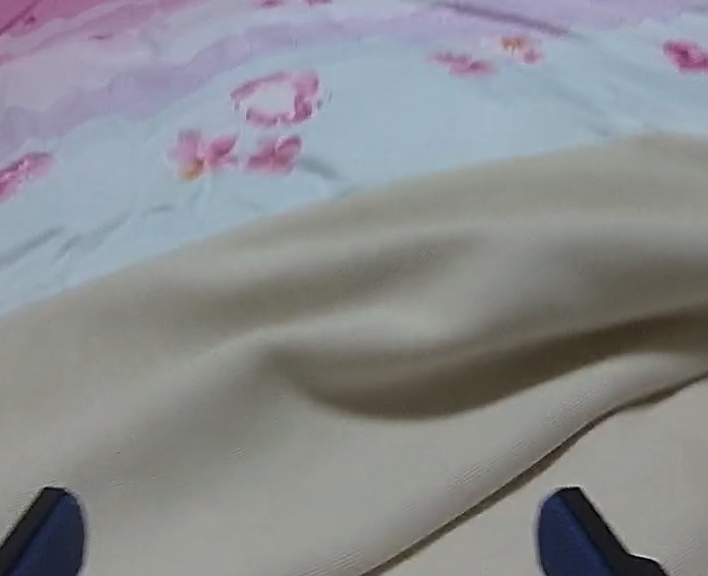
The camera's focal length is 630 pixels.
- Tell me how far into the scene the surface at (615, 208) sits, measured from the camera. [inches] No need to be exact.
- I'd estimate 10 in.
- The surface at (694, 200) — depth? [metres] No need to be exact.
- It's roughly 0.26 m from the lens.
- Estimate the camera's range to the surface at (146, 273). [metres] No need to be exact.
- Somewhere near 0.26 m.
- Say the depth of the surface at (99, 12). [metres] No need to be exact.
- I'd estimate 1.12 m.
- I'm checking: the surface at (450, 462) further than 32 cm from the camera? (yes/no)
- no
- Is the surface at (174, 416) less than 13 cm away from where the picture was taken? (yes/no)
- no
